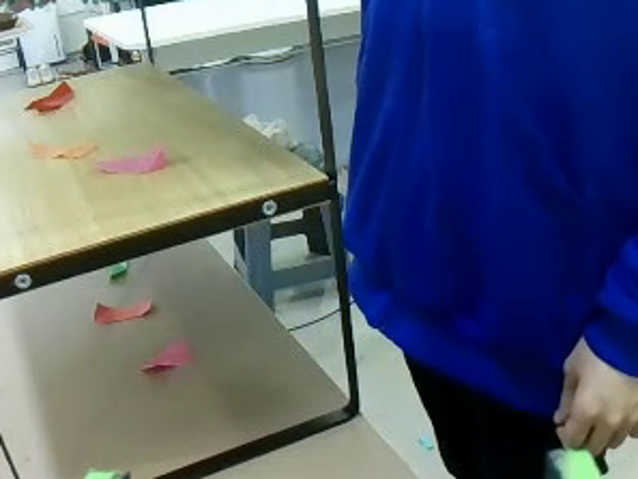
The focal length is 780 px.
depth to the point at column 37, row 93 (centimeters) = 66.9
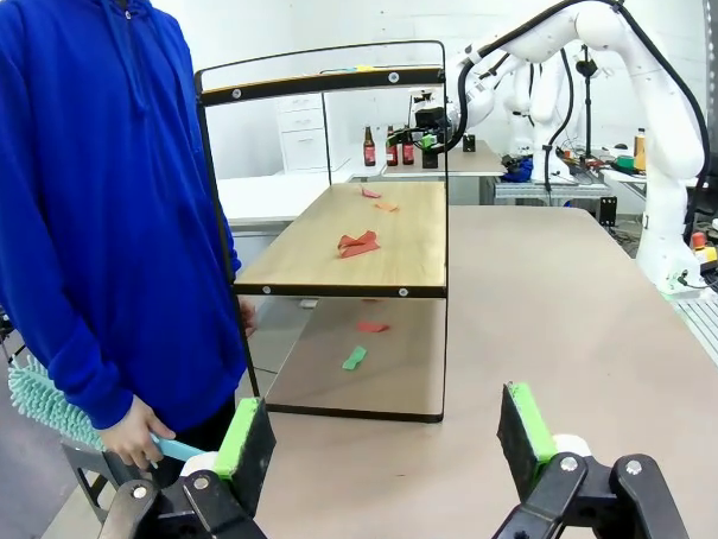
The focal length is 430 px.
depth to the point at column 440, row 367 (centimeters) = 51.4
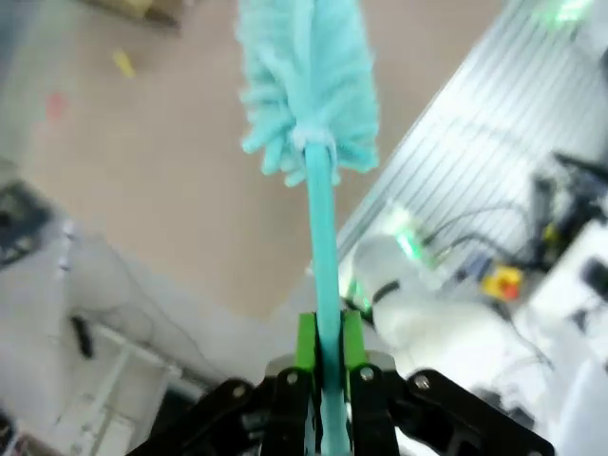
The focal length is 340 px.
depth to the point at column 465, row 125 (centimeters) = 64.1
